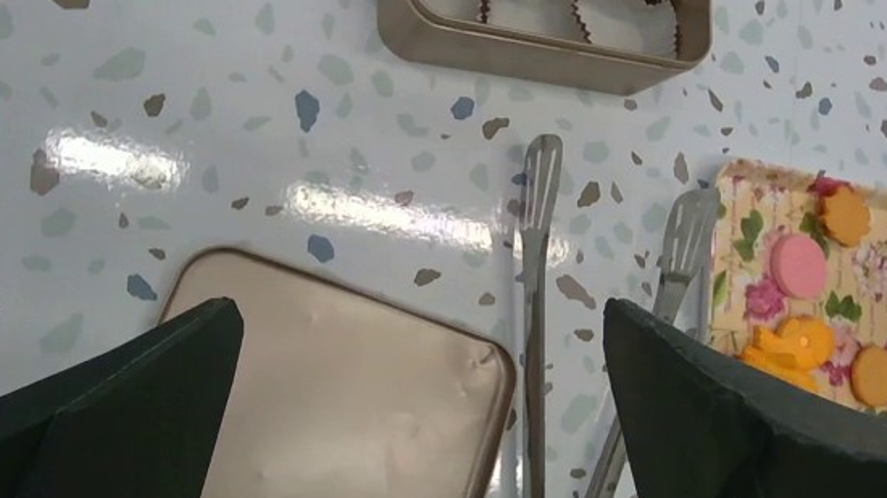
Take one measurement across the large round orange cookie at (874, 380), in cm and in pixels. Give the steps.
True size ≈ 4.2 cm
Edges: (874, 345), (874, 406)
Size in pixels = 406 - 345 = 61 px
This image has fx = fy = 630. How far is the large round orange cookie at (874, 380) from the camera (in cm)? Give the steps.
Depth = focal length * true size / size in pixels = 630 * 4.2 / 61 = 43.4 cm
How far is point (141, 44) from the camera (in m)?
0.307
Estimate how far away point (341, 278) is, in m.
0.329
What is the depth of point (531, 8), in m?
0.363
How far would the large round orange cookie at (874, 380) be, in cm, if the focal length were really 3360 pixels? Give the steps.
Depth = focal length * true size / size in pixels = 3360 * 4.2 / 61 = 231.3 cm
